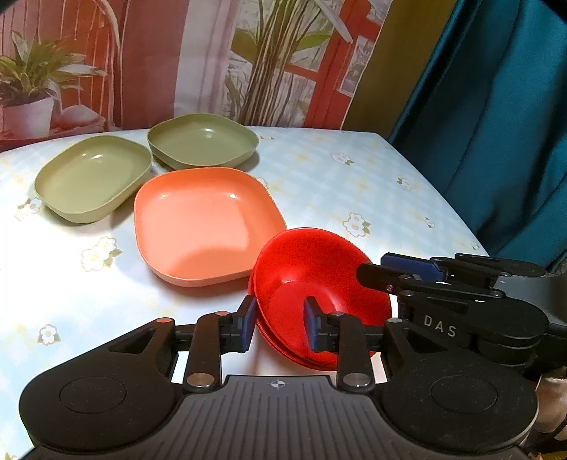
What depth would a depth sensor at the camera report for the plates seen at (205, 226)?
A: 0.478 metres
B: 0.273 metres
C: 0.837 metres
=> B
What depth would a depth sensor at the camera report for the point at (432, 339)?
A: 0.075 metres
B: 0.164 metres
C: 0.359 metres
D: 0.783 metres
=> A
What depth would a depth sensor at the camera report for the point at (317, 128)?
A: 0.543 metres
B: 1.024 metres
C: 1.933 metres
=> A
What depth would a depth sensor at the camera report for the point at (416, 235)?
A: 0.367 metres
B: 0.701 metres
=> A
